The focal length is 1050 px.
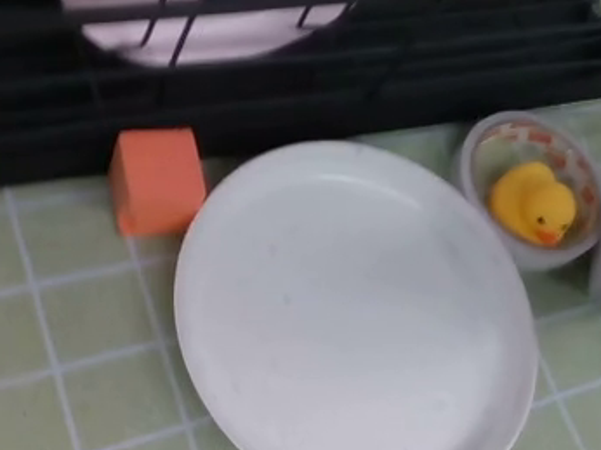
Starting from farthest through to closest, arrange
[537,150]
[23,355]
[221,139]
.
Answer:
[537,150] → [221,139] → [23,355]

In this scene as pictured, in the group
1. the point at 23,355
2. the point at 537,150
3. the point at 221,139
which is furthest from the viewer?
the point at 537,150

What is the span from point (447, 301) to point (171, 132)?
178 millimetres

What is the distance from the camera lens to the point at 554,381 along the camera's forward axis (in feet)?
1.88

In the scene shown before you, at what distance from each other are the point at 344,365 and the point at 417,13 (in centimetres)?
21.7

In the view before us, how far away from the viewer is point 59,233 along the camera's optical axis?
50.6 cm

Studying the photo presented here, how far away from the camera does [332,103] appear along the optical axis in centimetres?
56.4

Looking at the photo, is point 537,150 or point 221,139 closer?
point 221,139

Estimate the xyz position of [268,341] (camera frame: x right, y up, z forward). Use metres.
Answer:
(-0.016, -0.058, 0.526)

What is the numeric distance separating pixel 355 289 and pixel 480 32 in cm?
18.7

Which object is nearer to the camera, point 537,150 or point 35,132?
point 35,132

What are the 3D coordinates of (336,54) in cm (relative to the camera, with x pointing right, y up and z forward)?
(1.8, 8.9, 54.2)

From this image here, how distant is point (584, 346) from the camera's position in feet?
1.94

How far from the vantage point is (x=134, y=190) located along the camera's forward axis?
0.49 metres

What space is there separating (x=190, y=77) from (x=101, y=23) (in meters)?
0.12

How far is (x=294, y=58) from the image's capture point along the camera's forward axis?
540 millimetres

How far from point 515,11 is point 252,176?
0.713ft

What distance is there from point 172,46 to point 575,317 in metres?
0.27

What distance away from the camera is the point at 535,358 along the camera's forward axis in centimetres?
55.2

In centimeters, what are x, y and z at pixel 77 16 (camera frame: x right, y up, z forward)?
(-8.6, 8.1, 40.6)

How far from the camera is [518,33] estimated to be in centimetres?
59.2

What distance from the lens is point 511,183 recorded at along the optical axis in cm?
59.0

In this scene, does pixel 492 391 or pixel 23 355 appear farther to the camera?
pixel 492 391
